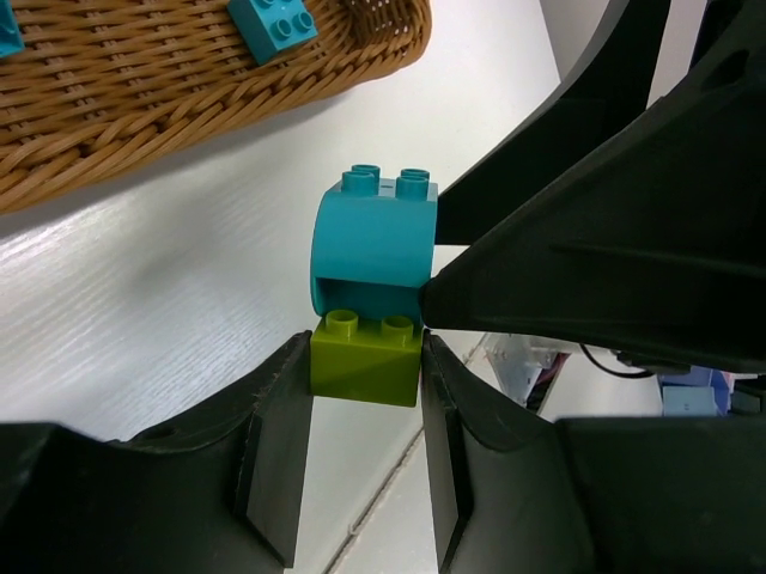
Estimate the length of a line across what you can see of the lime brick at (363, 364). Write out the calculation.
Real size: about 2.4 cm
Endpoints: (360, 400), (369, 319)
Size in the image = sqrt((369 - 360)^2 + (400 - 319)^2) = 81 px
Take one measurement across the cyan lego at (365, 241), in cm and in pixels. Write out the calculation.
Real size: about 3.1 cm
Endpoints: (314, 237), (433, 247)
Size in the image = sqrt((433 - 314)^2 + (247 - 237)^2) = 119 px
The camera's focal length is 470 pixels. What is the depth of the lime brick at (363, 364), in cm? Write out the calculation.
Distance from the camera = focal length * real size / size in the image = 470 * 2.4 / 81 = 13.9 cm
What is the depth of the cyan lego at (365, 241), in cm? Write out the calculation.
Distance from the camera = focal length * real size / size in the image = 470 * 3.1 / 119 = 12.2 cm
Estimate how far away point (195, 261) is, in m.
0.227
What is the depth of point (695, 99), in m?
0.092
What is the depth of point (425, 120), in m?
0.365
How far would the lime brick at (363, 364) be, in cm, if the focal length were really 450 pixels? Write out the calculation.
Distance from the camera = focal length * real size / size in the image = 450 * 2.4 / 81 = 13.3 cm
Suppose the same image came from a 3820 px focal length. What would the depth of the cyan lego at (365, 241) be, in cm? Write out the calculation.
Distance from the camera = focal length * real size / size in the image = 3820 * 3.1 / 119 = 99.5 cm
